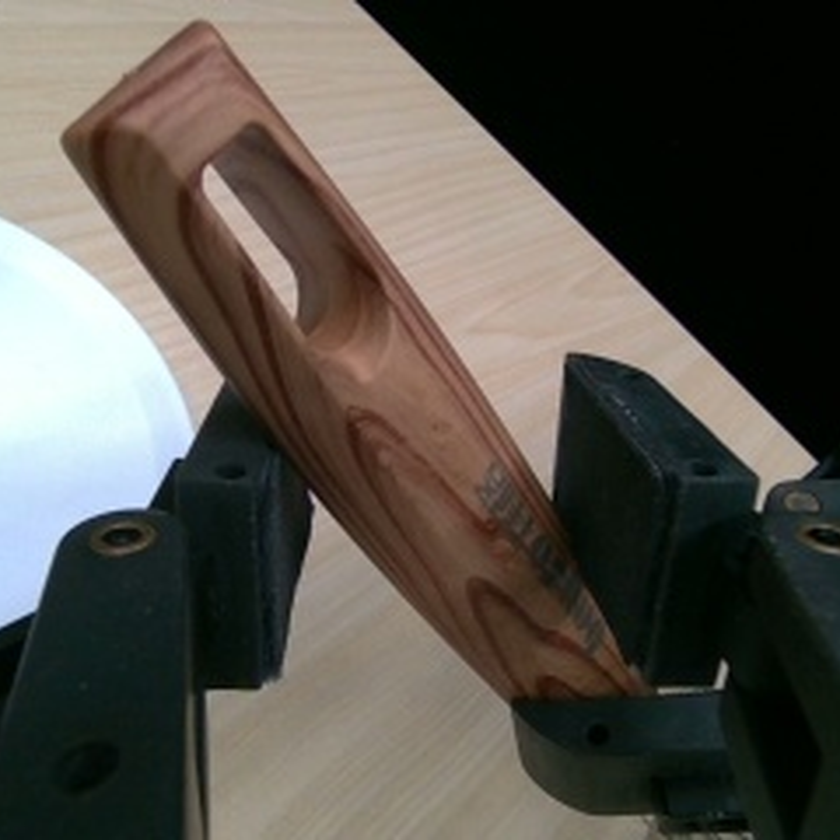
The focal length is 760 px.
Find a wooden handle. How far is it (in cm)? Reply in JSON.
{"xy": [344, 376], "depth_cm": 8.6}
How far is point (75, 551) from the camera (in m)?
0.073
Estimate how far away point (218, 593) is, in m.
0.083
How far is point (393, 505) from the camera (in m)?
0.090
